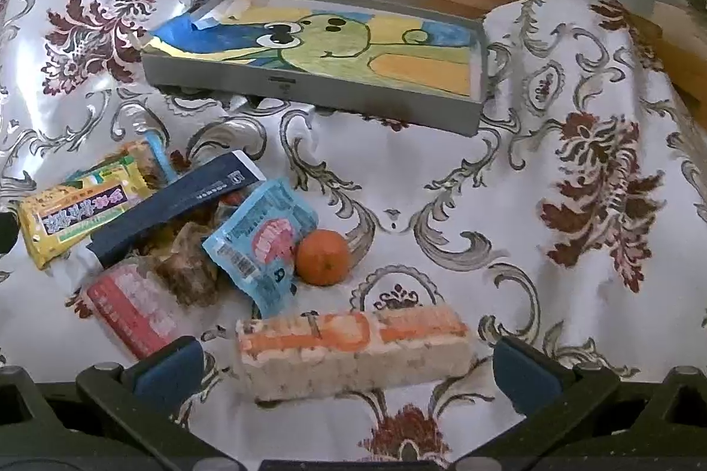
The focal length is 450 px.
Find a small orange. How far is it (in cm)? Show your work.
Location: (321, 253)
Edges: (322, 229), (322, 285)
Apparent span = 285 - 229 = 56 px
Actual span ≈ 3.7 cm
Depth = focal length · actual span / apparent span = 450 · 3.7 / 56 = 29.7 cm
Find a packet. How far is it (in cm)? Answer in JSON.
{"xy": [254, 245], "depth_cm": 27.4}
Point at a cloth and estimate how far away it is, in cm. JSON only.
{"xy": [624, 245], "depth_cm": 25.9}
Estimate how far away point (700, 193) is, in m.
0.267
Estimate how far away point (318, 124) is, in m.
0.384
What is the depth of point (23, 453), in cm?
4.8
